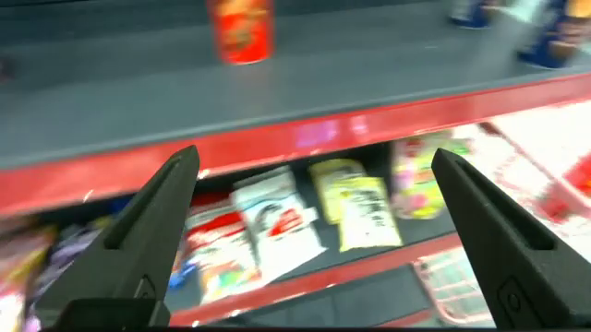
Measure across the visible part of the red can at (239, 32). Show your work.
Actual size ≈ 7.7 cm
Edges: (215, 32), (271, 32)
Apparent size = 271 − 215 = 56 px
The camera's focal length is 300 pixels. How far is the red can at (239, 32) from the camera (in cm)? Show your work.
Distance from the camera = focal length × actual size ÷ apparent size = 300 × 7.7 ÷ 56 = 41.2 cm
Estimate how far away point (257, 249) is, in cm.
66.3
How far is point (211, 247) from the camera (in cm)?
64.3
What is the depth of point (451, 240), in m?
0.730
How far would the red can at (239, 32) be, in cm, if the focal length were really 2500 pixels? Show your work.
Distance from the camera = focal length × actual size ÷ apparent size = 2500 × 7.7 ÷ 56 = 343.8 cm
